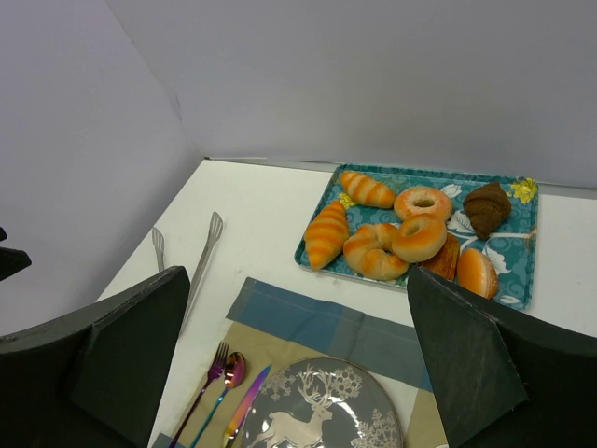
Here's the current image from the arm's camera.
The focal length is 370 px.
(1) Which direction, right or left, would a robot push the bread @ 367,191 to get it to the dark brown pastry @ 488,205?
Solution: right
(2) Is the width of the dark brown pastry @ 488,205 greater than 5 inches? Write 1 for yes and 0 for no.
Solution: 0
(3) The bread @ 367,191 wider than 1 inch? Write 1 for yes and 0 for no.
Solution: 1
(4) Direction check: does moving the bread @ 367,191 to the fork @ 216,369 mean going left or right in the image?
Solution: left
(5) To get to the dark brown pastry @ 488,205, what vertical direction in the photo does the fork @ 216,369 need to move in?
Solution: up
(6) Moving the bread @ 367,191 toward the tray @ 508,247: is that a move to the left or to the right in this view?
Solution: right
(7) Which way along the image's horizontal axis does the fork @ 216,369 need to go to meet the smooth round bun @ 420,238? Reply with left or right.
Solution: right
